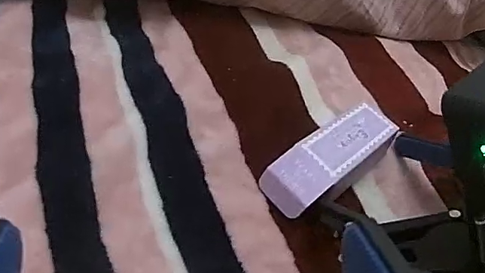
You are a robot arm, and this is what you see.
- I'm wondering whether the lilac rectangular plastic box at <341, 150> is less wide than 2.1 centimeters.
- No.
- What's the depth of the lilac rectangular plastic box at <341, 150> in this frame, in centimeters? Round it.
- It's about 29 centimeters away.
